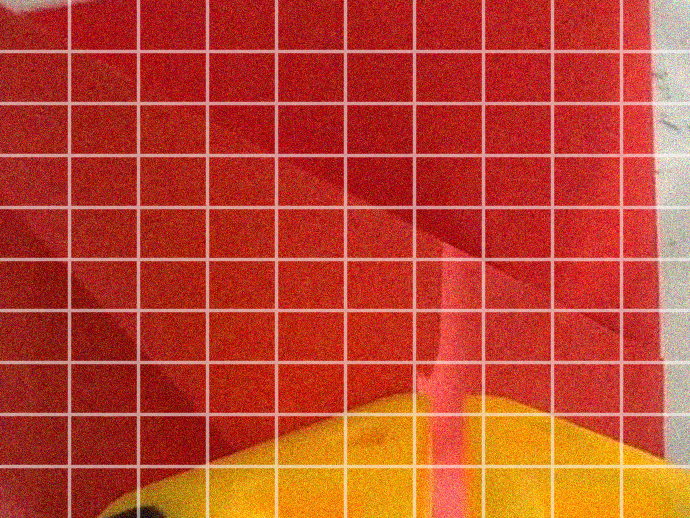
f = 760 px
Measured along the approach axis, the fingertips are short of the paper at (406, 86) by 0.8 cm.
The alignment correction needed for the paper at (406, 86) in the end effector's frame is 0.5 cm to the left and 4.3 cm up.
